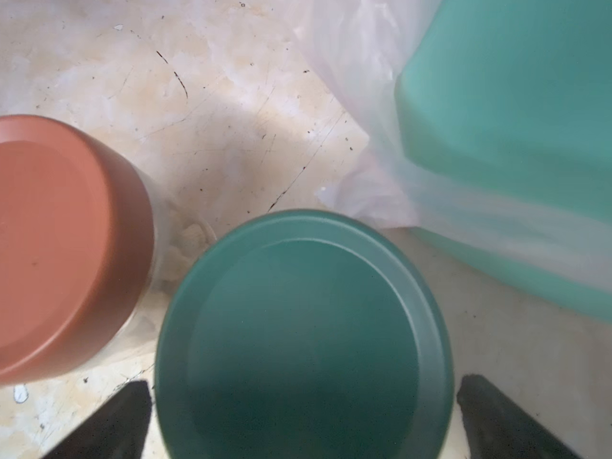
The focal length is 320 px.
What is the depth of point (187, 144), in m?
0.226
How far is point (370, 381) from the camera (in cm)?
8.5
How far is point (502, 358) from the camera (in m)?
0.183
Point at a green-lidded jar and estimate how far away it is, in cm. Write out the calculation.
Position in the image: (302, 354)
Opposite edges: (155, 362), (452, 362)
Apparent span = 452 - 155 = 297 px
Real span: about 7.9 cm
Depth = focal length * real span / apparent span = 320 * 7.9 / 297 = 8.5 cm
